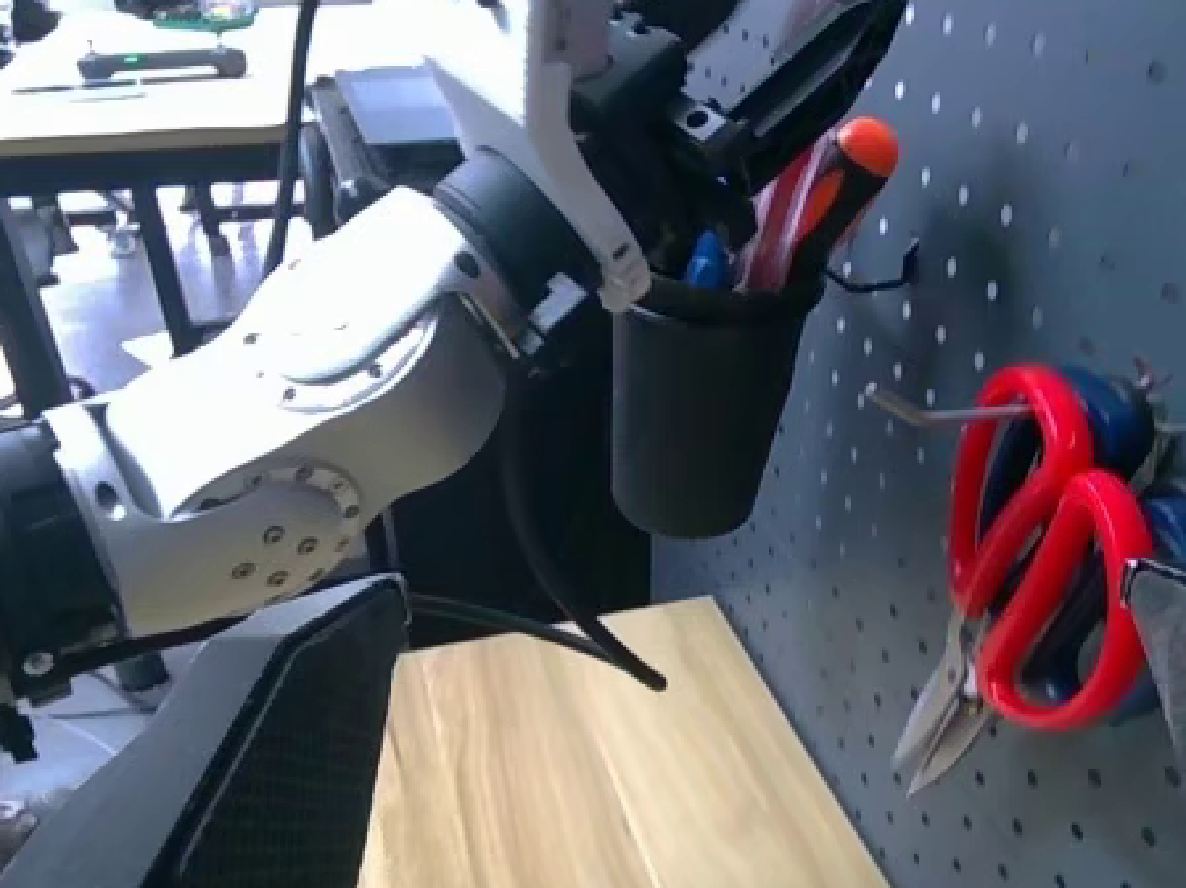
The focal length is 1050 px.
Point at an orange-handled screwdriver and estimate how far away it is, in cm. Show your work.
Location: (859, 159)
Opposite edges: (788, 261), (884, 125)
Size in the image = √((884 − 788)² + (261 − 125)²) = 166 px
Actual size ≈ 5.1 cm
Depth = focal length × actual size / size in the image = 1050 × 5.1 / 166 = 32.3 cm
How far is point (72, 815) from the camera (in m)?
0.066
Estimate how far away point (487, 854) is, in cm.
47.3
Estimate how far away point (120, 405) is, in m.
0.258
